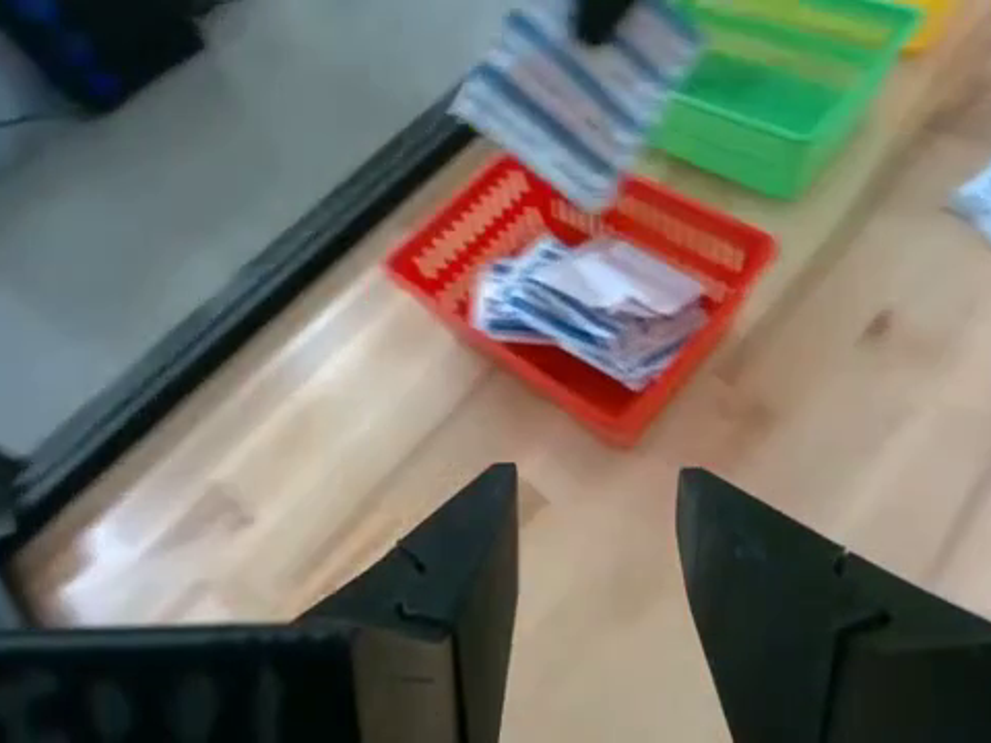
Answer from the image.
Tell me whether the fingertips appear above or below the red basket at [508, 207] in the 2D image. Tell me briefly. The fingertips appear below the red basket at [508, 207] in the 2D image.
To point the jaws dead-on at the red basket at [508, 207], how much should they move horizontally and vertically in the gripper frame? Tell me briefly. 2.8 centimeters left and 1.8 centimeters up, then it's aligned.
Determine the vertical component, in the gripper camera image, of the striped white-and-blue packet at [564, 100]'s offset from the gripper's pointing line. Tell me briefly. About 6.5 centimeters up.
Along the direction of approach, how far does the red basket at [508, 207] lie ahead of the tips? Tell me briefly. It's 27.4 centimeters.
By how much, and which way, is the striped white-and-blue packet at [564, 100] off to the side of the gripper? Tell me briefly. 0.4 centimeters left.
